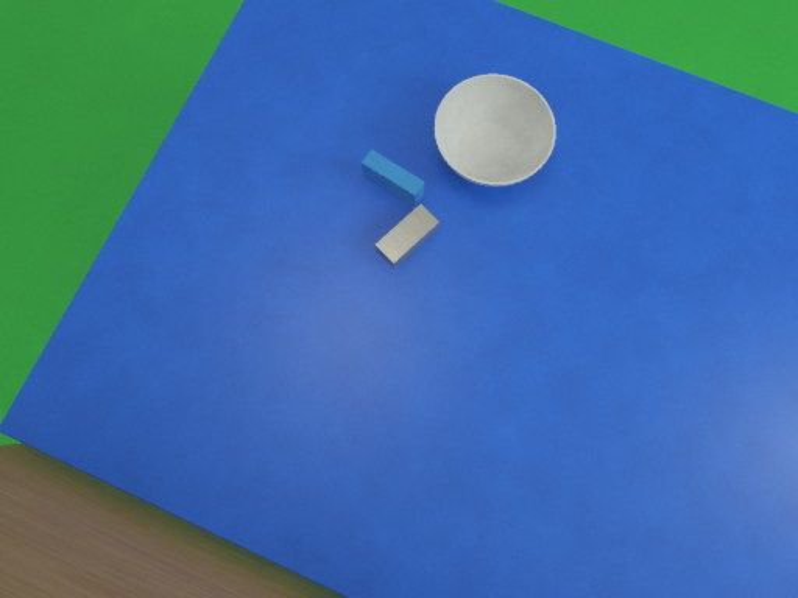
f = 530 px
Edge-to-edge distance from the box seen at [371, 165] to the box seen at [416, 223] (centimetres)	0.9
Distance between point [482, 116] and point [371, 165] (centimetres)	20.0
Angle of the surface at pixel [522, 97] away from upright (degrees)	24
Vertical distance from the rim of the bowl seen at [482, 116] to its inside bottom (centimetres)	6.3
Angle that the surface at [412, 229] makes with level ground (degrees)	0
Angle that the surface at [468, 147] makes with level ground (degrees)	0
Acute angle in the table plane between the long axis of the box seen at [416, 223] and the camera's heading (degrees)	45
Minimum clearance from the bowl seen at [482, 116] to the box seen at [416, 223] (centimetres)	6.6
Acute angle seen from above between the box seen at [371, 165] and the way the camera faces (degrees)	58
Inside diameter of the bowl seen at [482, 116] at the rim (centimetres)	16.7
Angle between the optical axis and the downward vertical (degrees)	12
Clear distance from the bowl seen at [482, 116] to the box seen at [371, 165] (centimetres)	4.1
